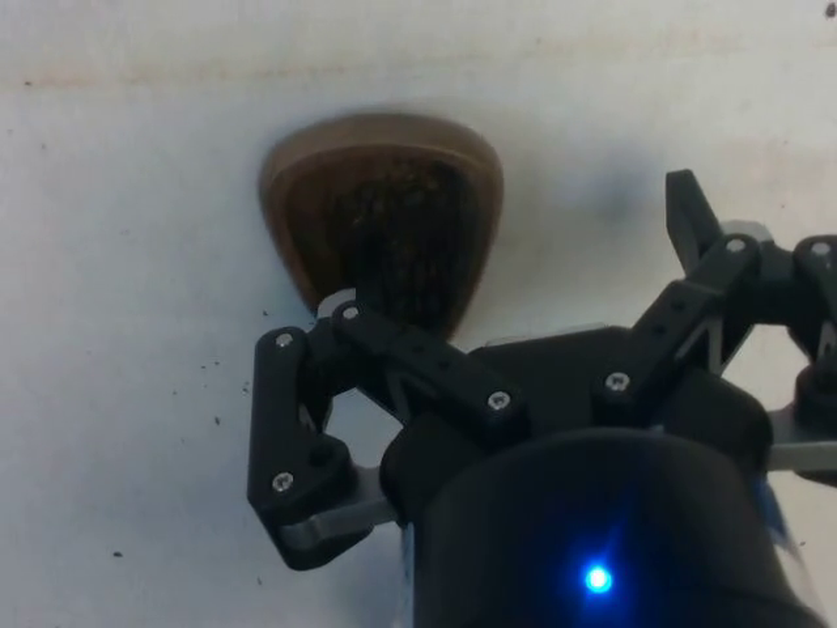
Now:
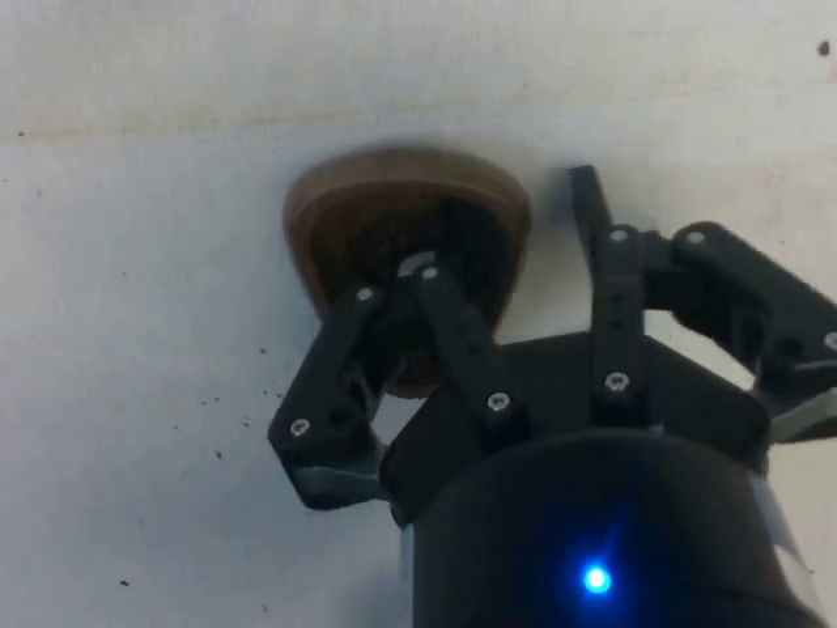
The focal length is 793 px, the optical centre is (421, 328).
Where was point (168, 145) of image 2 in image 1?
[174, 98]
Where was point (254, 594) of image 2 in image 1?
[248, 566]
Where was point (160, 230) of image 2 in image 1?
[163, 187]
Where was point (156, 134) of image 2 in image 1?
[162, 86]
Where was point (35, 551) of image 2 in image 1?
[27, 520]
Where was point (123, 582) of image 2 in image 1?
[115, 553]
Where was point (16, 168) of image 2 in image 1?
[19, 119]
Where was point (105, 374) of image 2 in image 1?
[103, 336]
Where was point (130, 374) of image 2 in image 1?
[129, 336]
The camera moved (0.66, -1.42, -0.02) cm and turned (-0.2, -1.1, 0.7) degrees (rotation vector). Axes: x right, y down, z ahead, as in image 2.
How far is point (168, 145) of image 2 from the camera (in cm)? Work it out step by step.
Match in image 1: (174, 98)
Lens distortion: small
Without the rotation = (174, 98) rotated by (0.2, 1.1, -0.7) degrees = (188, 99)
Parallax in y = 99 - 145 = -46 px
Pixels from centre = 99 - 328 = -229 px
Depth = (focal length * move down - pixels from centre * move ahead) / parallax = (793 * (-1.42) - (-229) * (-0.02)) / (-46) = (-1126.06 - 4.58) / (-46) = -1130.64 / (-46) = 24.6 cm
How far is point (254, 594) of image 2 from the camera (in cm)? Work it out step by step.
Match in image 1: (248, 566)
Lens distortion: small
Without the rotation = (248, 566) rotated by (0.2, 1.1, -0.7) degrees = (267, 564)
Parallax in y = 564 - 594 = -30 px
Pixels from centre = 564 - 328 = 236 px
Depth = (focal length * move down - pixels from centre * move ahead) / parallax = (793 * (-1.42) - 236 * (-0.02)) / (-30) = (-1126.06 - (-4.72)) / (-30) = -1121.34 / (-30) = 37.4 cm
